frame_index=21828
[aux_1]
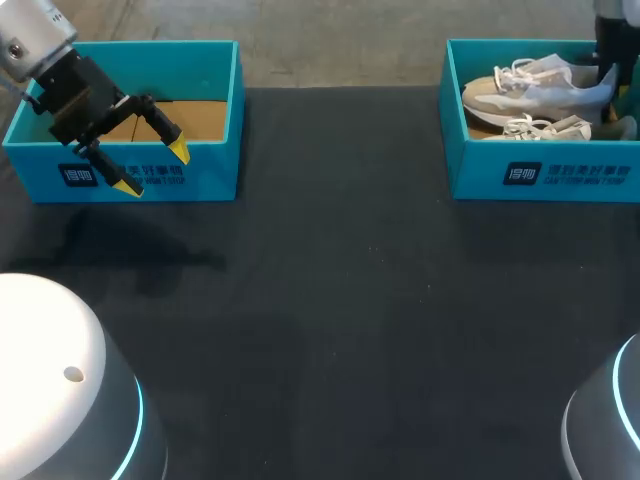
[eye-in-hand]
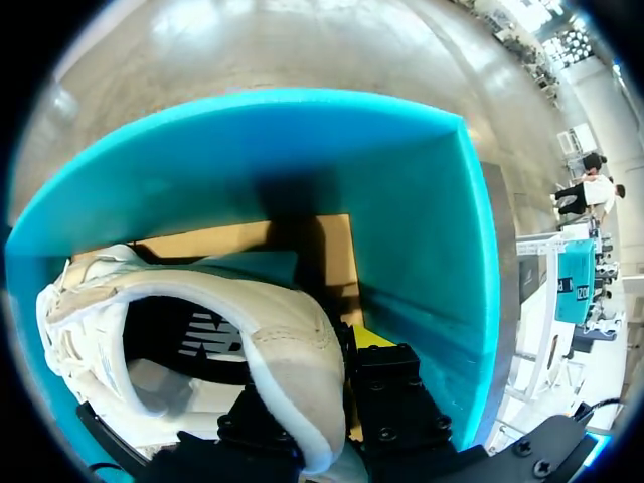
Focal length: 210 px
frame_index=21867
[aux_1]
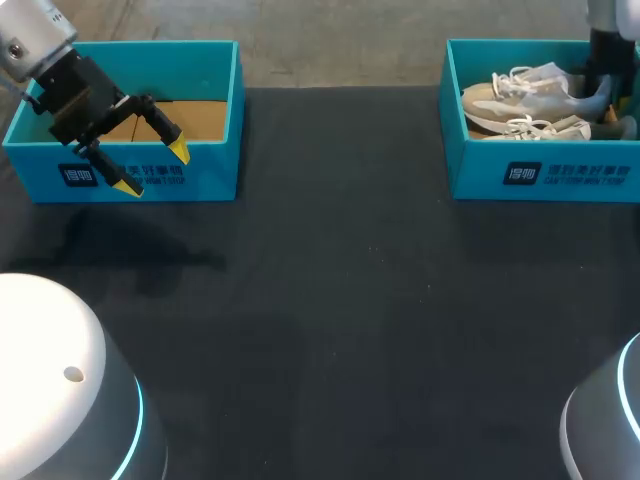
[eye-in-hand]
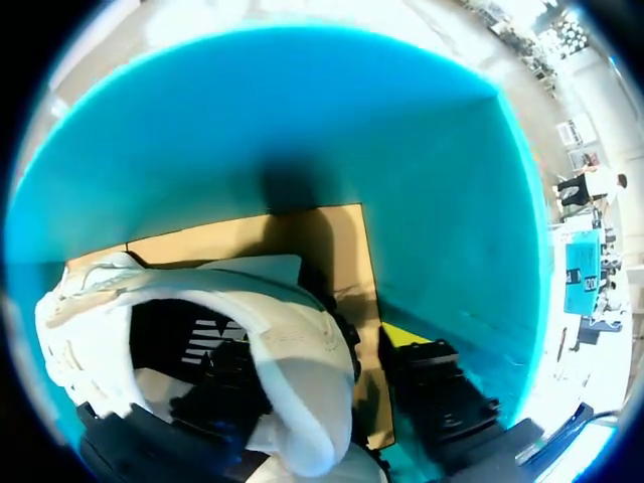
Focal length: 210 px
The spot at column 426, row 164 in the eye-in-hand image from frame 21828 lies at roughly 80 millimeters from the camera.
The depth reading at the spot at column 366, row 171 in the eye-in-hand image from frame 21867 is 103 millimeters.
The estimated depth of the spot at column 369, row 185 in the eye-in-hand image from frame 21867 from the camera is 125 millimeters.
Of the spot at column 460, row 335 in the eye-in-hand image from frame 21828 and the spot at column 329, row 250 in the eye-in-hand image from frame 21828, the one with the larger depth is the spot at column 329, row 250 in the eye-in-hand image from frame 21828.
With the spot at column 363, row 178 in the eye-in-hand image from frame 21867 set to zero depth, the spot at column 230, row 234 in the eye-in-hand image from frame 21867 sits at 30 millimeters.
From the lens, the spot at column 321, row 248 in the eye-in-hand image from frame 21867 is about 158 millimeters away.
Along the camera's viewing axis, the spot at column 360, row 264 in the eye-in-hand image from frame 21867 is 166 millimeters out.
